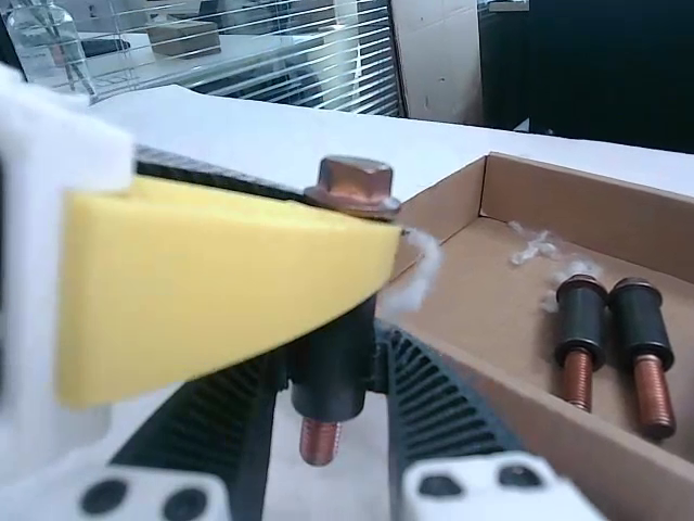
Measure the width of the copper bolt at column 656, row 417 from the image. Use a full sentence. -> From the image, the width of the copper bolt at column 656, row 417 is estimated at 0.010 meters.
Work out how long the copper bolt at column 656, row 417 is. Use a full sentence. -> Judging from the image, the copper bolt at column 656, row 417 is about 0.031 meters long.
What is the true 3D distance from the copper bolt at column 656, row 417 to the box at column 480, row 315? Use a full sentence. -> The Euclidean distance from the copper bolt at column 656, row 417 to the box at column 480, row 315 measures 0.085 meters.
